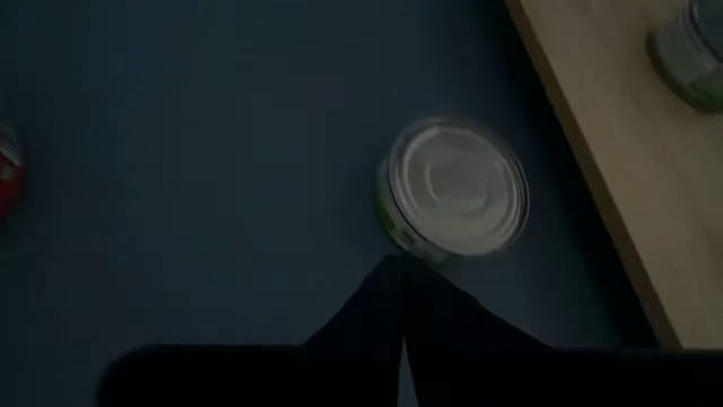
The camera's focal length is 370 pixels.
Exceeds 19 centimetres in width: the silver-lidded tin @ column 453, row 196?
no
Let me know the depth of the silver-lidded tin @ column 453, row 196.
19.9 centimetres
